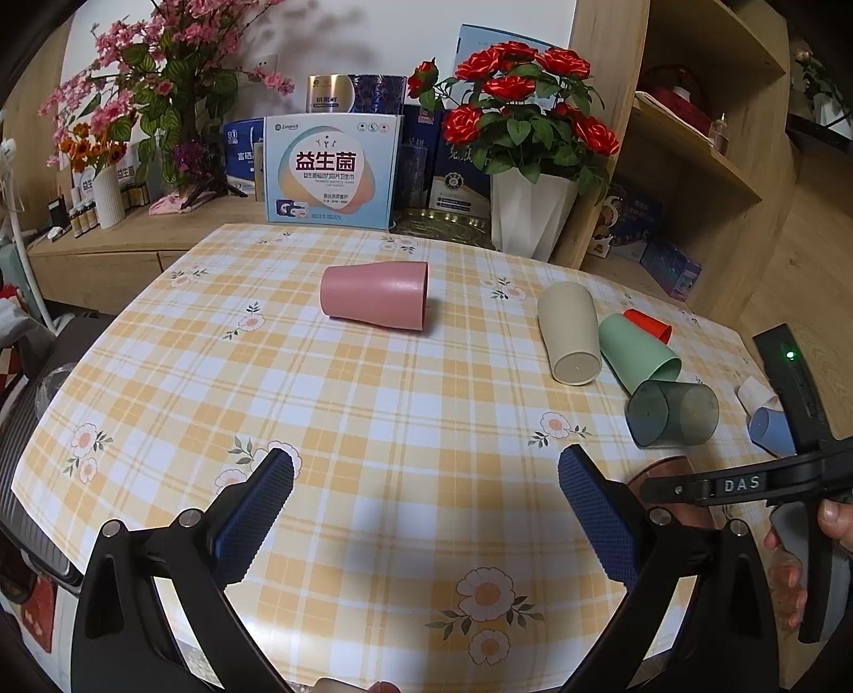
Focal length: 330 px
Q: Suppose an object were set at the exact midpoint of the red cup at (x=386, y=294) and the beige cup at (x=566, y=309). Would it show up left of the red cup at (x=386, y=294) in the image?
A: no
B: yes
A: A
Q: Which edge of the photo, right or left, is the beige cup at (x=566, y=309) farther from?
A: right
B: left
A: B
